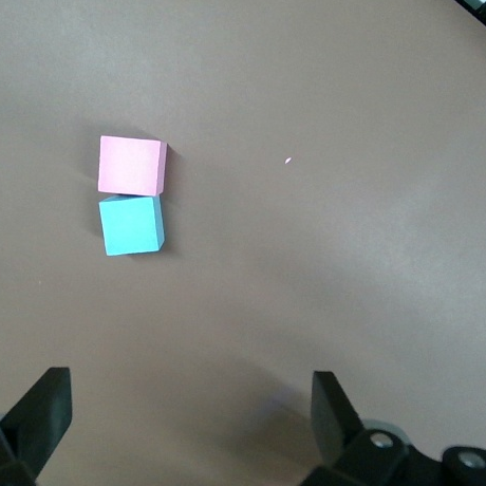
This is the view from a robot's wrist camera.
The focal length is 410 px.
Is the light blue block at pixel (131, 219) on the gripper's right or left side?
left
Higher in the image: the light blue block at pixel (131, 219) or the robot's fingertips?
the light blue block at pixel (131, 219)
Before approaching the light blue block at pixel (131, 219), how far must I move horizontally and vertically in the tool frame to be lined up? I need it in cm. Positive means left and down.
[8.5, -5.6]
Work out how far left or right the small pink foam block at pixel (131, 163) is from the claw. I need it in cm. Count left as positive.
8.2
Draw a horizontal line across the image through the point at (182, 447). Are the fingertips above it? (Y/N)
Y
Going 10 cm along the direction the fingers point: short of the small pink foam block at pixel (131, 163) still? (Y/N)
Y
